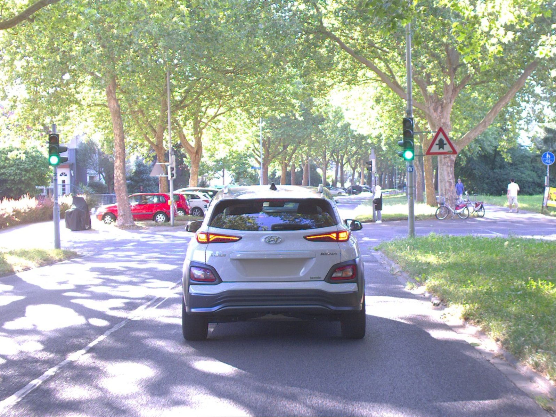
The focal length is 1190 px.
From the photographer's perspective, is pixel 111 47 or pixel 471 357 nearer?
pixel 471 357

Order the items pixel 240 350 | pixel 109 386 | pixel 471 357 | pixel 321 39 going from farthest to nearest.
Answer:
pixel 321 39, pixel 240 350, pixel 471 357, pixel 109 386

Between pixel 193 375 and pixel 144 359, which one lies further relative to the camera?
pixel 144 359

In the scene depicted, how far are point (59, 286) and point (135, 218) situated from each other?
33.4 metres

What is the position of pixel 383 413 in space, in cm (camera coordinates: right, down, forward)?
(73, 140, 819)

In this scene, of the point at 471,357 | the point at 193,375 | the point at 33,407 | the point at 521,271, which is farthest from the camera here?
the point at 521,271

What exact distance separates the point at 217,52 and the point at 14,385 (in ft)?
165

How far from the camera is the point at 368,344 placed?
1140 cm

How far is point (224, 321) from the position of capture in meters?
11.1

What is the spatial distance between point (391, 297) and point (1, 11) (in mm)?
22931

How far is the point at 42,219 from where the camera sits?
6103cm

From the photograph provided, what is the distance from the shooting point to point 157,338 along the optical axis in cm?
1239

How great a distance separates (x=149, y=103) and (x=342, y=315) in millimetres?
48524

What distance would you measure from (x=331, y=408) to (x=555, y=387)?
5.80 feet

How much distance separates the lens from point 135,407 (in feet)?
27.8

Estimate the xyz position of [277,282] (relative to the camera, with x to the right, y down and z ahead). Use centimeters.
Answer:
(-1, 68, 1108)

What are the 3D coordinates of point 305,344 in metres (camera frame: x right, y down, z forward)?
(0.27, 1.33, 11.68)

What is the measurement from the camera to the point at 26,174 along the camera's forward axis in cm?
6870

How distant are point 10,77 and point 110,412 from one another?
46981 millimetres

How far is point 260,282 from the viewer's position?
11058 mm

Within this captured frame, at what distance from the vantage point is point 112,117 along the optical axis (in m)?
62.5

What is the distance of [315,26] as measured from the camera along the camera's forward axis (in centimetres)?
5249
